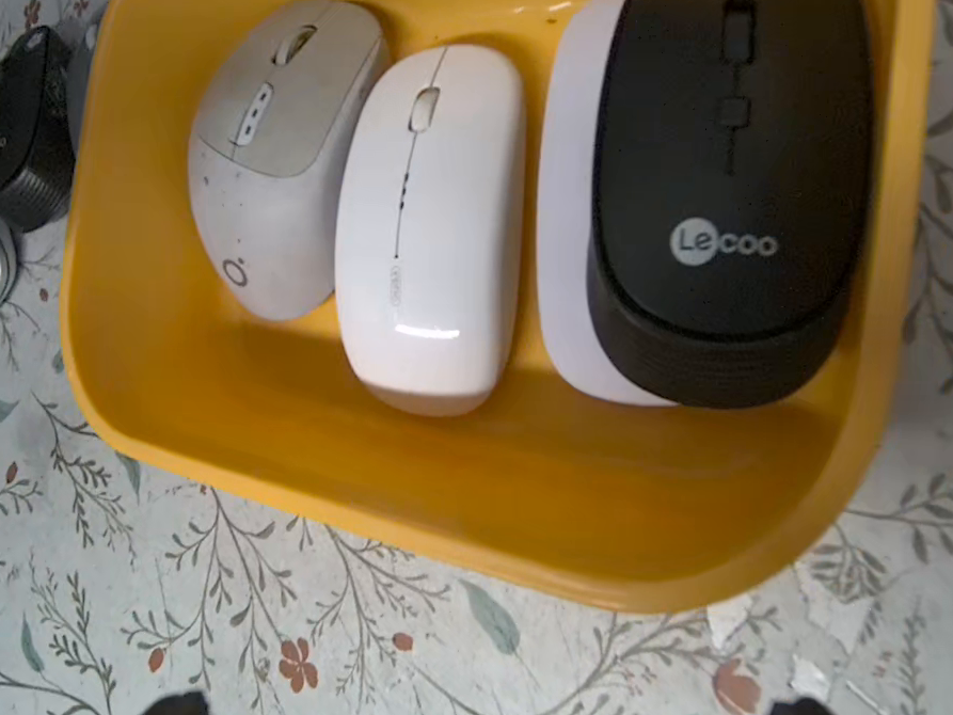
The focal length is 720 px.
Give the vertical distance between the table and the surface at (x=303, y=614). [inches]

0.0 in

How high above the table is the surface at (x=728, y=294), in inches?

2.1 in

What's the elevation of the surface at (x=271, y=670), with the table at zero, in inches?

0.0 in

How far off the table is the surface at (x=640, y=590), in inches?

2.7 in

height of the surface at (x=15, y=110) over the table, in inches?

1.0 in

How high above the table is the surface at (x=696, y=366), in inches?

2.1 in

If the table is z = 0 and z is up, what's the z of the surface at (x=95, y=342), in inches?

2.3 in

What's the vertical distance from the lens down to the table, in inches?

8.1 in

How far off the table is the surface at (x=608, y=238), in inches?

2.3 in

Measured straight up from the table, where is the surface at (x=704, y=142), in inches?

2.1 in

